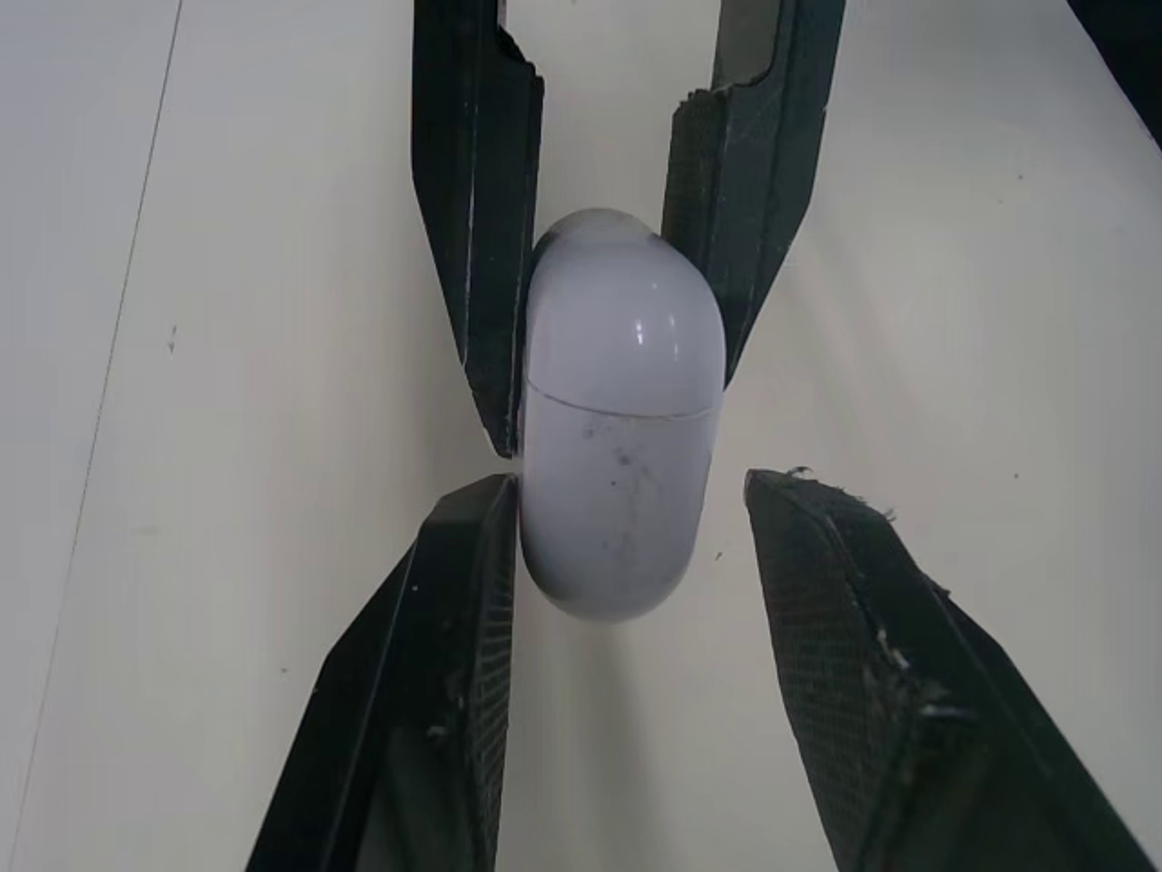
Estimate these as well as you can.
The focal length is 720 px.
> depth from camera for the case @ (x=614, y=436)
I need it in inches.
3.0
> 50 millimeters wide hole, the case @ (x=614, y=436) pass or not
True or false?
true
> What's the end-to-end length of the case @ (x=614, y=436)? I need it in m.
0.049
